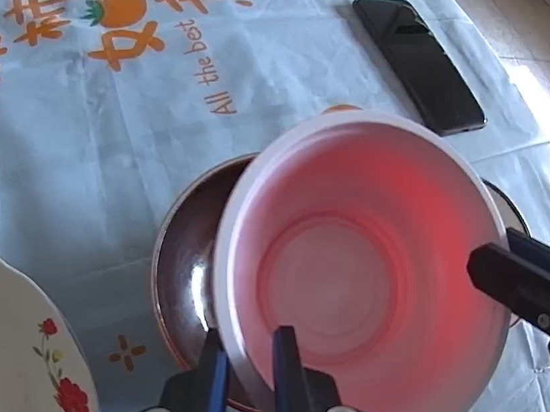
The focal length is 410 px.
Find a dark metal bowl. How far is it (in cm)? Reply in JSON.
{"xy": [183, 251], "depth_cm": 19.0}
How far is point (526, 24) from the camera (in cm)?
192.1
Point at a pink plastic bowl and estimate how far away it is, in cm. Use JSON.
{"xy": [349, 230], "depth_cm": 17.3}
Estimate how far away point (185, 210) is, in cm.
18.6
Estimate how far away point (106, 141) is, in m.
0.252
